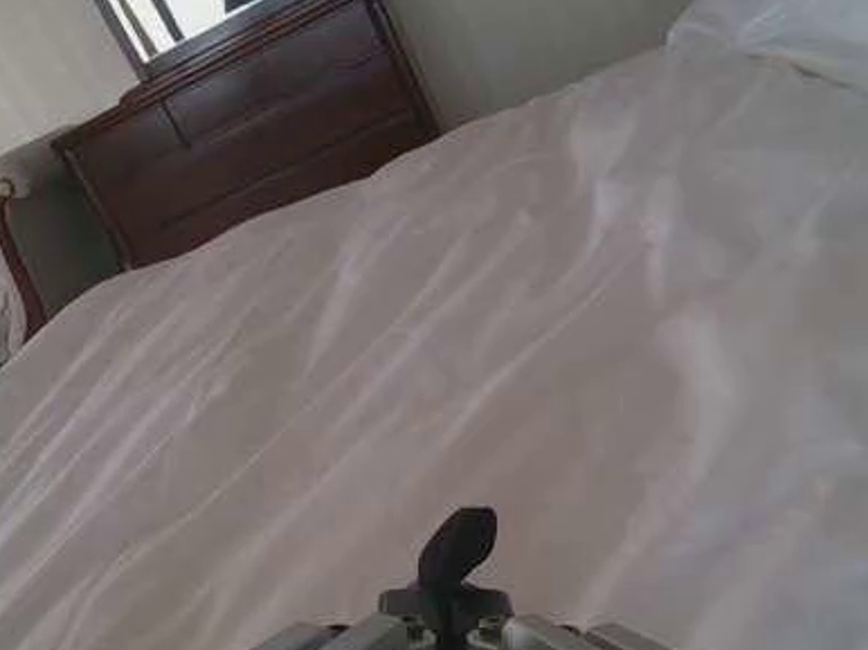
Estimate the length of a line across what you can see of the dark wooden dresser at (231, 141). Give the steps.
Real span ≈ 113.8 cm
Edge pixels: (97, 213), (401, 51)
Apparent span = √((401 − 97)² + (213 − 51)²) = 344 px
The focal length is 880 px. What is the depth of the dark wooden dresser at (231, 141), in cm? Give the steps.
Distance = focal length × real span / apparent span = 880 × 113.8 / 344 = 291.1 cm
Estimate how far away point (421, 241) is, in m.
0.882
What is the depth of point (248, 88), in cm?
274.8
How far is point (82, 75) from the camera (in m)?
3.217
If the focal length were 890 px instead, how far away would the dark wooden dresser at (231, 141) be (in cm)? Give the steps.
Distance = focal length × real span / apparent span = 890 × 113.8 / 344 = 294.4 cm
